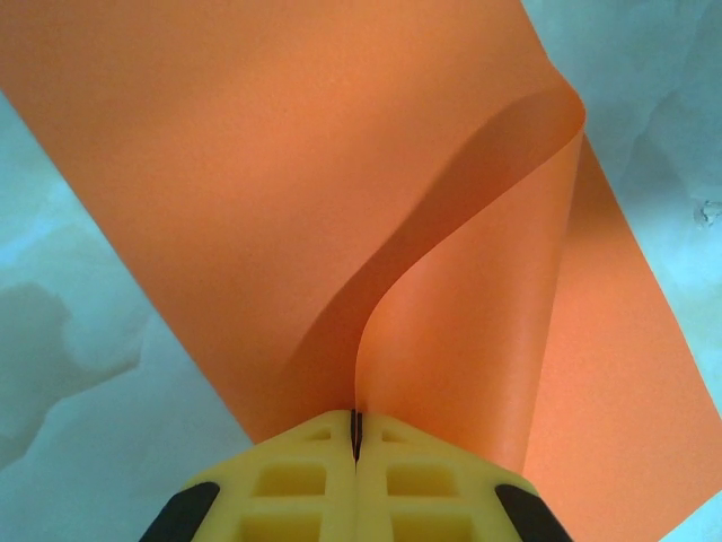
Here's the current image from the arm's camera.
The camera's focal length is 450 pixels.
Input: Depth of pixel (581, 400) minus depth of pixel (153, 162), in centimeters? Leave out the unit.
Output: 2.2
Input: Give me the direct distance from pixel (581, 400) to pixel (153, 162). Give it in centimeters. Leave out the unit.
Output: 10.8
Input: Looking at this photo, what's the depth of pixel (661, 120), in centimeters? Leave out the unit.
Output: 10.5
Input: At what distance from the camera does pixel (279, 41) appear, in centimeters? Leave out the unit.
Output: 8.6
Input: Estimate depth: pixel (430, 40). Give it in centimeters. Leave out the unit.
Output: 9.2
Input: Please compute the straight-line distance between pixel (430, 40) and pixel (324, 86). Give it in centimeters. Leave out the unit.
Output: 2.5
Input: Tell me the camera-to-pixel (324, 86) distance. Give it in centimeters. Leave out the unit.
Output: 8.9
